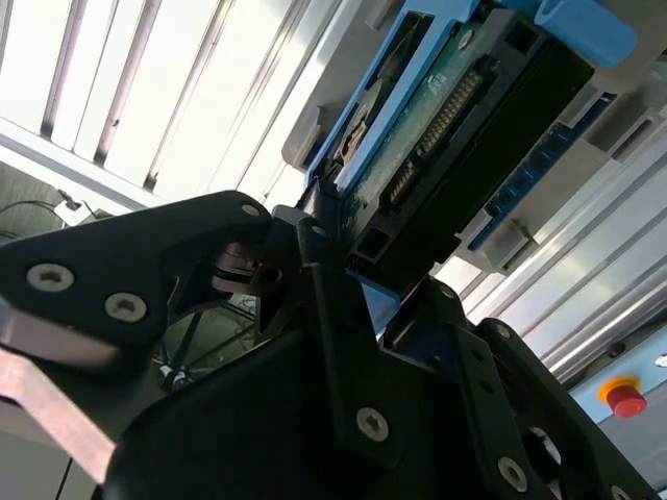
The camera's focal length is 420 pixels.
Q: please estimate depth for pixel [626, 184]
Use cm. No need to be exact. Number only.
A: 32
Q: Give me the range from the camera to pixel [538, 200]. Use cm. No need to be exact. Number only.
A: 32
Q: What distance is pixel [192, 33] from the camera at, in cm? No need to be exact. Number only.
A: 27
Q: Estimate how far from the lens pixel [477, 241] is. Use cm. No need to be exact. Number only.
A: 31
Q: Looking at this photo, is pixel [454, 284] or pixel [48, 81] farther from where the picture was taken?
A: pixel [454, 284]
